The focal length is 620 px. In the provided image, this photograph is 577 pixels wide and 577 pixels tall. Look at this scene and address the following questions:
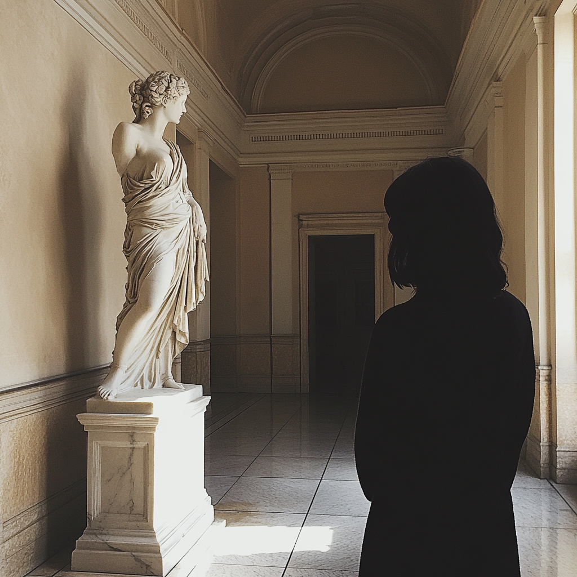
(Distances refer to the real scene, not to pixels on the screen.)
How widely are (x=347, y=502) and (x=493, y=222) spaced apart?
13.5 feet

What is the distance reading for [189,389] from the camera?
14.1 ft

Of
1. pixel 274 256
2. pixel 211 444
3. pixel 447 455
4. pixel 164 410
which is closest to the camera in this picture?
pixel 447 455

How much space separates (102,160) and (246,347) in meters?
6.75

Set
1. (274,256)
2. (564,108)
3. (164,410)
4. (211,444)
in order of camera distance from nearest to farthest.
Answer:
(164,410), (564,108), (211,444), (274,256)

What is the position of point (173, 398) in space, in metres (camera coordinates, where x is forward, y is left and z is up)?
(3.92, 0.72, -0.69)

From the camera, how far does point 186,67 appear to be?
805 centimetres

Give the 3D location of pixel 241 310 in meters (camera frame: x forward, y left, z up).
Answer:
(11.64, 0.88, -0.41)

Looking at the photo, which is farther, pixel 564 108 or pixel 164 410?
pixel 564 108

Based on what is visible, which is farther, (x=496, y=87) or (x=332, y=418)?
(x=332, y=418)

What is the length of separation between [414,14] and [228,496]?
8.77 meters

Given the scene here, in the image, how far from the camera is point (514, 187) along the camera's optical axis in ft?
22.3

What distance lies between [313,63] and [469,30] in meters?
4.19

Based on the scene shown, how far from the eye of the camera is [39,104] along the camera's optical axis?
4.25 metres

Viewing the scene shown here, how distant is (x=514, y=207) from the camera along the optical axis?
6805mm

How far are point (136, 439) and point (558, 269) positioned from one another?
12.8 ft

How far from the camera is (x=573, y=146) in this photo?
5.44 meters

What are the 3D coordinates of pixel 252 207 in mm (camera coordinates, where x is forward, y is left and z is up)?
(11727, 675, 1525)

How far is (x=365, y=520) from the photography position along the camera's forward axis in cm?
459

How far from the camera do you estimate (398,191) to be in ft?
4.38

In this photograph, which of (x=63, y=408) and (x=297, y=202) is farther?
(x=297, y=202)

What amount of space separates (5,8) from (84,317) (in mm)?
2174

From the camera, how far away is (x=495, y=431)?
4.24 feet
